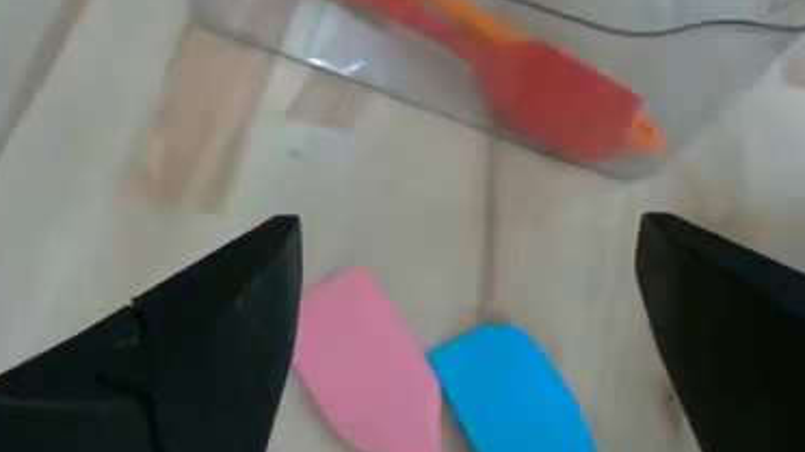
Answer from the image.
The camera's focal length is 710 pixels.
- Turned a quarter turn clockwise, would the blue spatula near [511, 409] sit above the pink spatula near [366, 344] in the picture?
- no
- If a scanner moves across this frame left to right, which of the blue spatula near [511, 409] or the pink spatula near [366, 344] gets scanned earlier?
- the pink spatula
